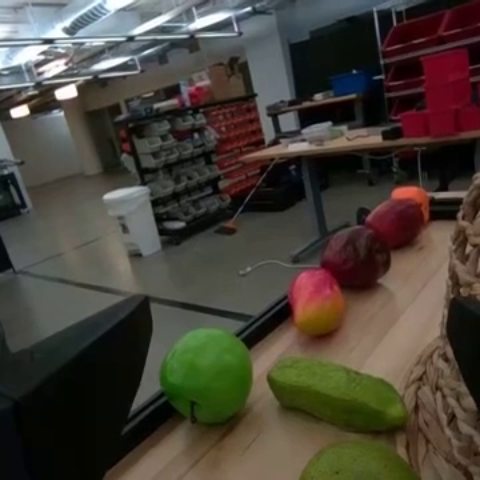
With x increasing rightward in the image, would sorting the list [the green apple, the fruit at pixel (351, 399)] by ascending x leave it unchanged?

yes

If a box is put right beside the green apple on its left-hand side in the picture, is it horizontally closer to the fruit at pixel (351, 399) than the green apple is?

no

